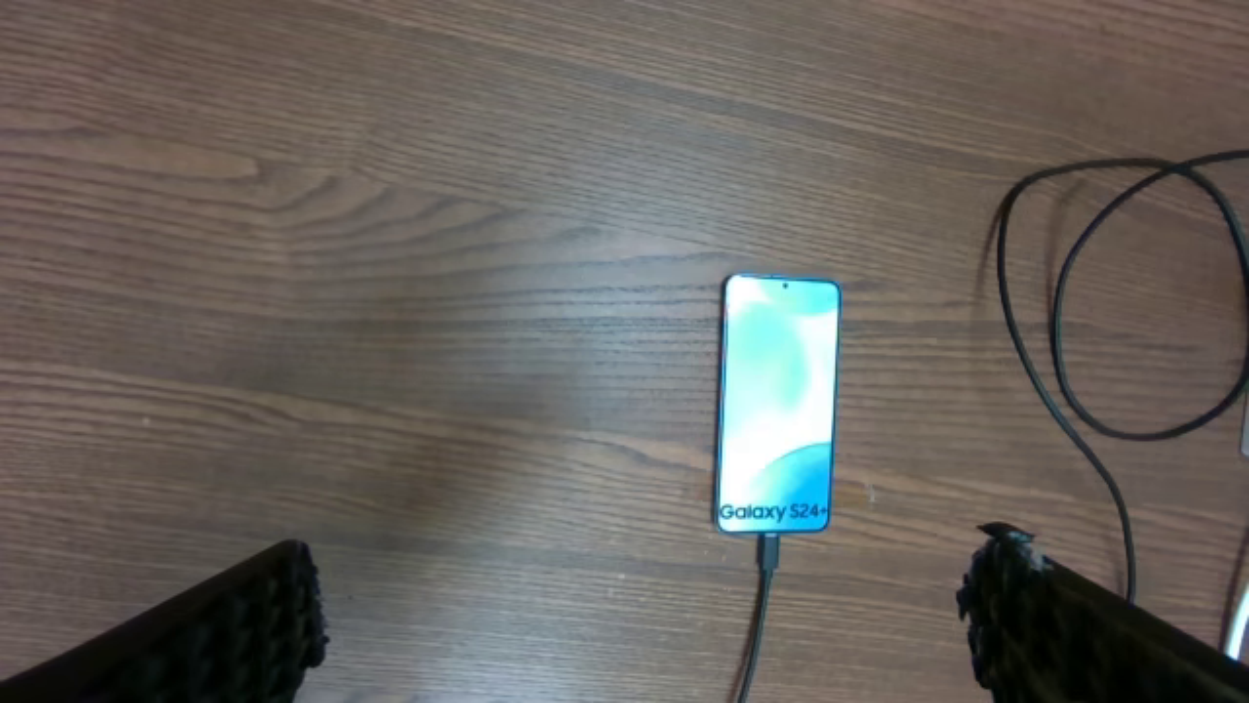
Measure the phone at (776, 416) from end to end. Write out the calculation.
Real size ≈ 15.5 cm
Endpoints: (771, 532), (783, 278)
Size in the image = √((783 − 771)² + (532 − 278)²) = 254 px
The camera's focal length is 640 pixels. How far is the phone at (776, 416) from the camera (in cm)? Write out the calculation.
Depth = focal length × real size ÷ size in the image = 640 × 15.5 ÷ 254 = 39.1 cm
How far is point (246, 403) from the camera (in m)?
0.34
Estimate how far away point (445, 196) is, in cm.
35.5
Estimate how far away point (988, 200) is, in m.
0.42
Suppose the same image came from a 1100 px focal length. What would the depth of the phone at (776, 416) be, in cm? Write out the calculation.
Depth = focal length × real size ÷ size in the image = 1100 × 15.5 ÷ 254 = 67.1 cm
